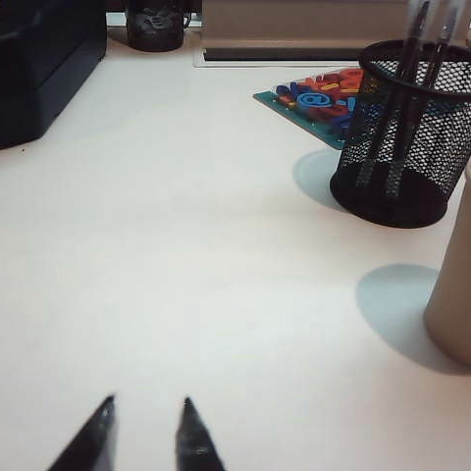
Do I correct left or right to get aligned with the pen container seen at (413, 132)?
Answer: right
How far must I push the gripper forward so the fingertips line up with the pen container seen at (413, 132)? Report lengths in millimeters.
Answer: approximately 200 millimeters
